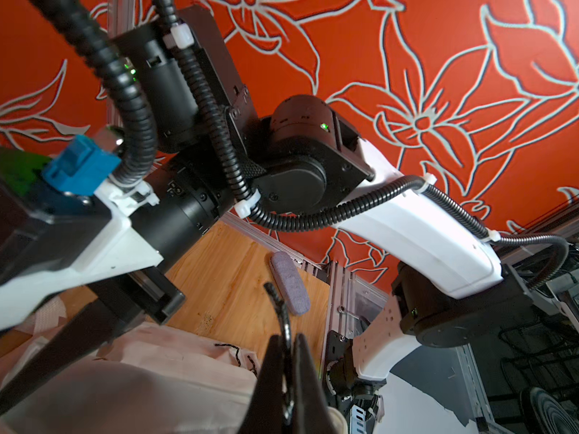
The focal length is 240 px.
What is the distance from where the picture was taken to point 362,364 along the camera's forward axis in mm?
432

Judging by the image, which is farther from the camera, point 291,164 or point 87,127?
point 87,127

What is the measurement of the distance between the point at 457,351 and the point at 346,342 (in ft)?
1.56

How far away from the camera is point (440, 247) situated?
22.1cm

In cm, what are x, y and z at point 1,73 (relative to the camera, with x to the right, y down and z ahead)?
(-46.1, -21.4, 37.3)

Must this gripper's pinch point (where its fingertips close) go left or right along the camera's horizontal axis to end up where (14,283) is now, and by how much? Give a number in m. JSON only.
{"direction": "left", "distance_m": 0.080}

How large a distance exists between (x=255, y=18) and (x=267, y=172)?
45.2cm

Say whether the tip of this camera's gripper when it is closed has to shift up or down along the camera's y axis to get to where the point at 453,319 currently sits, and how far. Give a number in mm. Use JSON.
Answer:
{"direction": "down", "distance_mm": 54}

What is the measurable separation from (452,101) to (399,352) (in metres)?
0.43

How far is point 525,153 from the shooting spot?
1.628 ft

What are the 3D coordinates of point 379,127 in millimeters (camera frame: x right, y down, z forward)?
(194, -181, 524)

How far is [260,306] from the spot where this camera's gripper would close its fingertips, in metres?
0.52

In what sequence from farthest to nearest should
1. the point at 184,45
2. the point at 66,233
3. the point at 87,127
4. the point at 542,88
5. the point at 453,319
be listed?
the point at 87,127 → the point at 542,88 → the point at 453,319 → the point at 184,45 → the point at 66,233

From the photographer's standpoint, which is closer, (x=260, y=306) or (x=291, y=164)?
(x=291, y=164)

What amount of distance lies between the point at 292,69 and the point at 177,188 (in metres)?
0.43

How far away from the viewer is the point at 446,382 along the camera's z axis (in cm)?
73.3

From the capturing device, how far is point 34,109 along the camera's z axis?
0.45m

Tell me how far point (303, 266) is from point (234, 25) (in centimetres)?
59.4

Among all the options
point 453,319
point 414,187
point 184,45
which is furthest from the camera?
point 453,319

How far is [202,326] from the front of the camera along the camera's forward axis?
500mm

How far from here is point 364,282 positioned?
2.679 feet

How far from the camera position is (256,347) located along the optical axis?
52.7cm

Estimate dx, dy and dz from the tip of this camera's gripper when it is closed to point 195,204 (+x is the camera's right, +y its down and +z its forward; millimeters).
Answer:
(-64, -56, 73)

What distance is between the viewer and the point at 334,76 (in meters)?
0.49

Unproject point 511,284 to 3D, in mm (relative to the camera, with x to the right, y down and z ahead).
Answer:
(207, 59, 234)

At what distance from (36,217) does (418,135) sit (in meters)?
0.59

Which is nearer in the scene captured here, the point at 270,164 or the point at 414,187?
the point at 270,164
